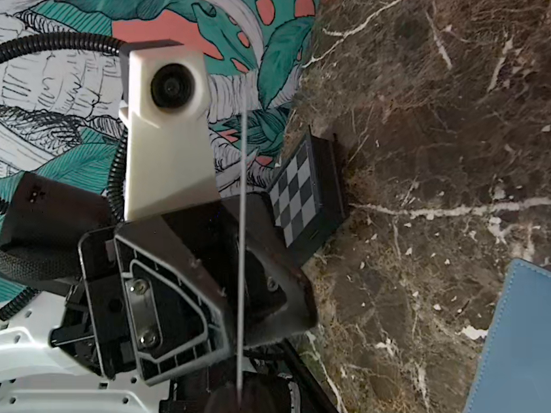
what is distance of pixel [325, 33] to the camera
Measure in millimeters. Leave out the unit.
670
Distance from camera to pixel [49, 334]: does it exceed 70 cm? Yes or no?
no
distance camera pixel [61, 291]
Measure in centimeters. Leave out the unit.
27.0
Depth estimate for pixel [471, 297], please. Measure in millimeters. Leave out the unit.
338
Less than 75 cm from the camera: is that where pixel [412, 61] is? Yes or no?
yes
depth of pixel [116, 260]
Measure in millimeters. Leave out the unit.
207
